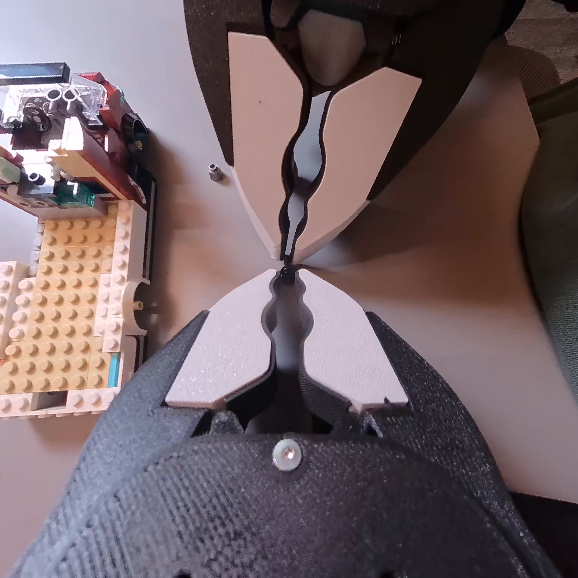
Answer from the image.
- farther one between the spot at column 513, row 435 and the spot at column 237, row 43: spot at column 513, row 435
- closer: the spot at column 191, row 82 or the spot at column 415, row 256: spot at column 415, row 256
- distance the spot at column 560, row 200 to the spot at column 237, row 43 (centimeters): 17.8
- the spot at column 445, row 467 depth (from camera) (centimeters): 5.2
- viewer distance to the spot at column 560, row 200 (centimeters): 13.4
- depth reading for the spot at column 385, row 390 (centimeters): 6.7
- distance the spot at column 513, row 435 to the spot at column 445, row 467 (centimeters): 12.3
